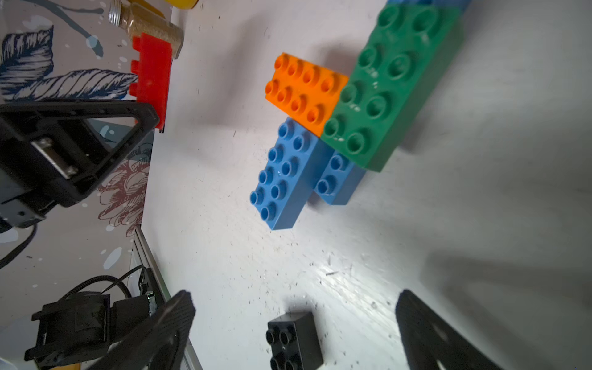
- What's the camera depth reading for pixel <523, 20>?
- Pixel <523, 20> sits about 3.5 inches away.
- Depth to pixel <420, 314>, please.
- Somewhere near 3.1 inches.
- how far between pixel <420, 314> and pixel <332, 41>
- My estimate is 6.7 inches.
- What depth does the camera see pixel <273, 153> at?
- 5.7 inches or so.
- Checking: how far is pixel <207, 157> from pixel <116, 204>?
- 19.1 inches or so.
- Where along the depth axis is pixel <116, 204>, counting from the camera?
- The depth is 23.3 inches.
- I want to know how far pixel <126, 198> is from the camera.
- Estimated at 23.8 inches.
